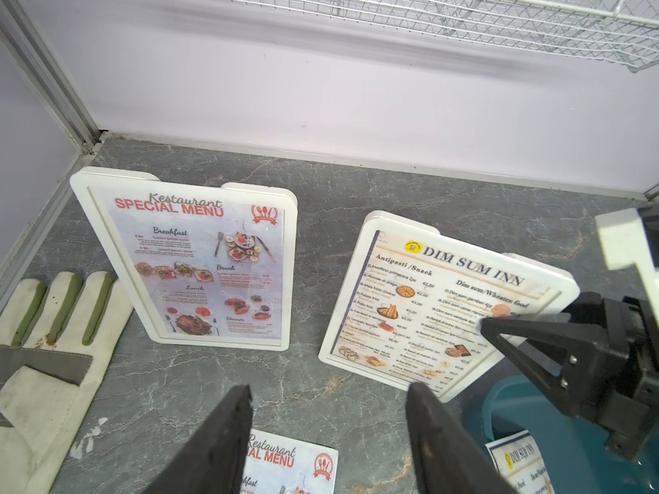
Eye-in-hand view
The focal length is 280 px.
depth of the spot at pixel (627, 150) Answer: 22.4 inches
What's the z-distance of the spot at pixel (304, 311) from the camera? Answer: 15.4 inches
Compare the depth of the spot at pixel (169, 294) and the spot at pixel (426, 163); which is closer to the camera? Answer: The spot at pixel (169, 294)
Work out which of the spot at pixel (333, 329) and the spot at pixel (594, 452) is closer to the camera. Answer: The spot at pixel (333, 329)
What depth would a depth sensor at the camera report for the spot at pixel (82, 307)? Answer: 13.5 inches
